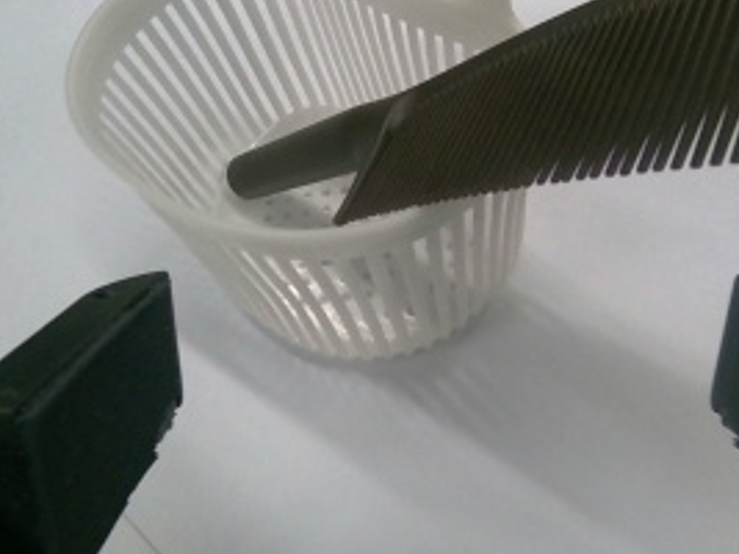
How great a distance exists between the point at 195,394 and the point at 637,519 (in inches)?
6.02

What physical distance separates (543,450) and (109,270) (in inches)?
7.47

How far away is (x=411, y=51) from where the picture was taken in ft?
0.595

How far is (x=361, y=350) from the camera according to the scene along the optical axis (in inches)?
7.69

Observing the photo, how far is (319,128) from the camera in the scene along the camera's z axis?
186 millimetres

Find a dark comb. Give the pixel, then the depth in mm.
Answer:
(635,92), 99 mm

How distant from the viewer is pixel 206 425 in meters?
0.216

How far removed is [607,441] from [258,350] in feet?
0.407

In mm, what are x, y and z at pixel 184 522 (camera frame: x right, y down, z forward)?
(-61, 81, 201)

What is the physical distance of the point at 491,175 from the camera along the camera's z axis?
0.116 m

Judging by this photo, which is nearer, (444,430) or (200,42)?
(444,430)

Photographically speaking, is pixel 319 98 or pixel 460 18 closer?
pixel 460 18

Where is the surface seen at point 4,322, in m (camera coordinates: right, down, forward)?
(-0.156, 0.019, 0.260)

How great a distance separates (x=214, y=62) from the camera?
8.86 inches

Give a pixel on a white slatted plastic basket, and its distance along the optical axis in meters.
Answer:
(220, 65), 0.228 meters

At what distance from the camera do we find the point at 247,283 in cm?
17.4

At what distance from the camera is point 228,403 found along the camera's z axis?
0.218 meters

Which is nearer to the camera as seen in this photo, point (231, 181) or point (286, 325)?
point (286, 325)

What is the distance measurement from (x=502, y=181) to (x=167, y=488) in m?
0.161
